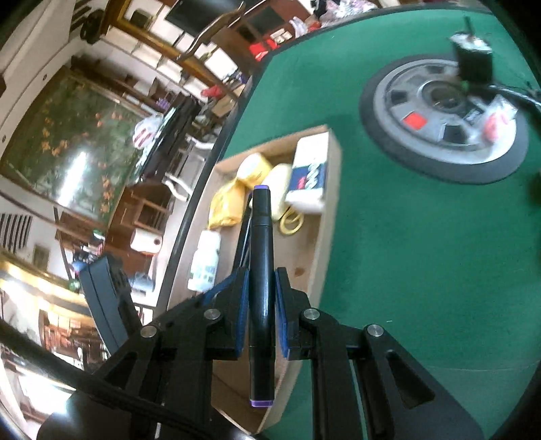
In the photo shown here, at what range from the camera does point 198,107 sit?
152.6cm

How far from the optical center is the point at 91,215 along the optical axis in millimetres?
1947

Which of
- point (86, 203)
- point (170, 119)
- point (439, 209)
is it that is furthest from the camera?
point (86, 203)

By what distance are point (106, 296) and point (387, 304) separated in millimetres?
193

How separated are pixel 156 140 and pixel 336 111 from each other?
153.3cm

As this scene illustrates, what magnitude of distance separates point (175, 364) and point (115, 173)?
284.8cm

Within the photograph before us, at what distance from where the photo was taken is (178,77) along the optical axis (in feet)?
6.944

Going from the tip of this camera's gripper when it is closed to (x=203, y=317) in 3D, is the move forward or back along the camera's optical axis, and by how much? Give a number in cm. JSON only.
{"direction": "back", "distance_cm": 5.5}

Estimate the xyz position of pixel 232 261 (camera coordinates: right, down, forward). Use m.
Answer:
(-0.033, 0.047, 0.250)

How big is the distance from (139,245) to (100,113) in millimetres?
1913

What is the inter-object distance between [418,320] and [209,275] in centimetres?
21.6

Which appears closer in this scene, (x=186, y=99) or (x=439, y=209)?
(x=439, y=209)

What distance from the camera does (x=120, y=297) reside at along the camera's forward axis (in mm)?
109

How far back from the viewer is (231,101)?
6.635 ft

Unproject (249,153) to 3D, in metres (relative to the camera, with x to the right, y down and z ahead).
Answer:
(-0.014, -0.091, 0.263)

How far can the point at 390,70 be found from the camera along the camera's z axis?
0.614ft

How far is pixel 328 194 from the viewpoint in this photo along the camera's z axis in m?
0.168

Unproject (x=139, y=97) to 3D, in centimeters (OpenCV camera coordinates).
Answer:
(-175.0, -181.7, 226.5)

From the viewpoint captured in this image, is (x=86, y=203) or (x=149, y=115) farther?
(x=149, y=115)

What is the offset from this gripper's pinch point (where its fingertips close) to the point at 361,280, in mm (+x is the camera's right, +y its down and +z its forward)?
(79, 9, 18)

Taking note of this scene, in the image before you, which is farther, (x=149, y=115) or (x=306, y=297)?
(x=149, y=115)

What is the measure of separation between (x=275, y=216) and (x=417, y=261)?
14.1cm

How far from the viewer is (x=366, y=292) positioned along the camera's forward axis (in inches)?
5.54

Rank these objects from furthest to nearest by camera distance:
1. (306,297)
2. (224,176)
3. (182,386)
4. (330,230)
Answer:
(224,176) > (330,230) > (306,297) > (182,386)

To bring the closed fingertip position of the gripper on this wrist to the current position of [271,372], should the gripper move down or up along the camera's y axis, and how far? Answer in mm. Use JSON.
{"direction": "down", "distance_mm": 43}

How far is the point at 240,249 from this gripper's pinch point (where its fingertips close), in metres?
0.098

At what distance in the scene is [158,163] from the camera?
1347 millimetres
